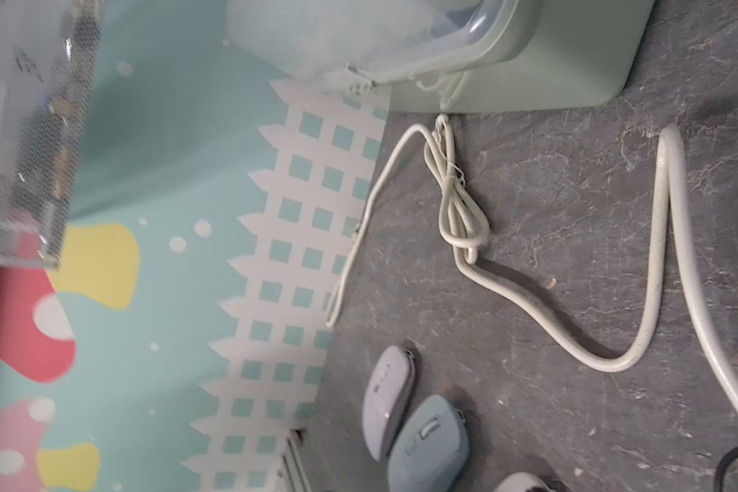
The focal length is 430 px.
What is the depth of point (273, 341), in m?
0.688
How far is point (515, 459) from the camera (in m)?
0.304
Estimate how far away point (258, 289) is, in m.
0.659
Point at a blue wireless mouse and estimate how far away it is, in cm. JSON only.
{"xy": [428, 456], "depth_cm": 34.0}
